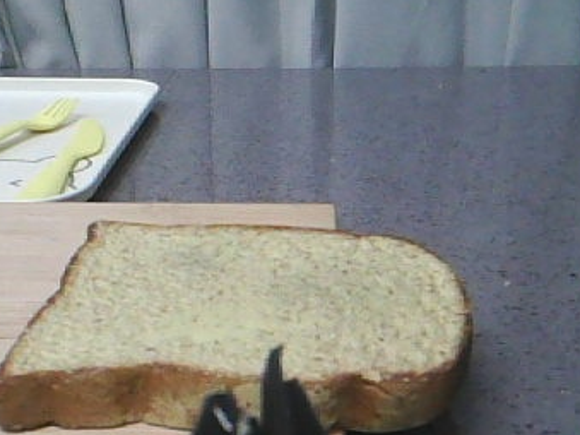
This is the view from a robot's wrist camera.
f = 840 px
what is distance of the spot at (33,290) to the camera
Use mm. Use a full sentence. Seen from the camera, the spot at (33,290) lies at a depth of 327 millimeters.
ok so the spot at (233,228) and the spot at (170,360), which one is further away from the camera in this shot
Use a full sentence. Out of the spot at (233,228) and the spot at (170,360), the one further from the camera is the spot at (233,228).
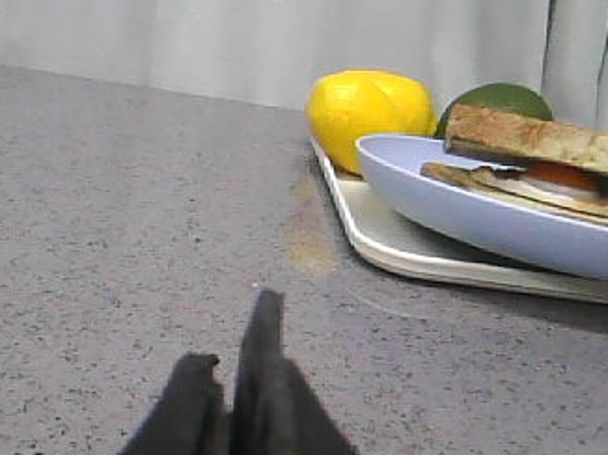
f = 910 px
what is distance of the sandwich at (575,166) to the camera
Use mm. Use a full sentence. Seen from the camera, the sandwich at (575,166) lies at a depth of 470 millimeters.
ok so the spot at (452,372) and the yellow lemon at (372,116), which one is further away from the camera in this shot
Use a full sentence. Out of the spot at (452,372) and the yellow lemon at (372,116), the one further from the camera is the yellow lemon at (372,116).
